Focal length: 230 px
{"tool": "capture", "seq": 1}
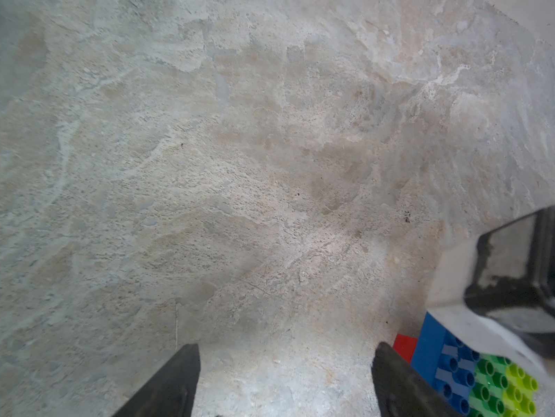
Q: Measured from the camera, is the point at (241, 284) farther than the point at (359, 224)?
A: no
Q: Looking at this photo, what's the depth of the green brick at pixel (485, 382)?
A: 12.6 centimetres
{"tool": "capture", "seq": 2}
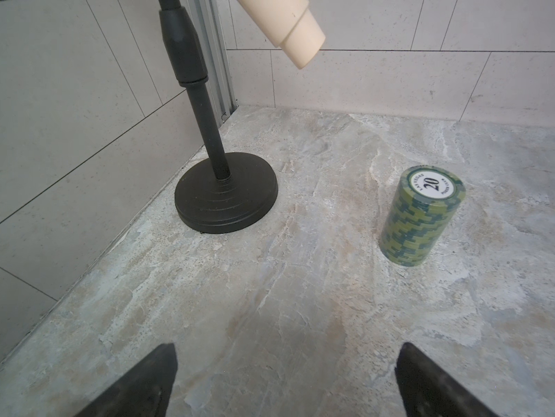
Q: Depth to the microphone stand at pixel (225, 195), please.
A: 24.4 centimetres
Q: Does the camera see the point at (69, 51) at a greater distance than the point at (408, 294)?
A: yes
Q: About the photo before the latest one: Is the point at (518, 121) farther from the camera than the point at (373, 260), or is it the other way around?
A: the point at (518, 121)
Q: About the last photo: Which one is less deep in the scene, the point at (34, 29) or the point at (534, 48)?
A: the point at (34, 29)
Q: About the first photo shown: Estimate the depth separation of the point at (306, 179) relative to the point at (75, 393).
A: 7.3 centimetres
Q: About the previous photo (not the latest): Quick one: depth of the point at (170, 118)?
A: 16.3 centimetres
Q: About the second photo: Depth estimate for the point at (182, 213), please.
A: 24.3 centimetres
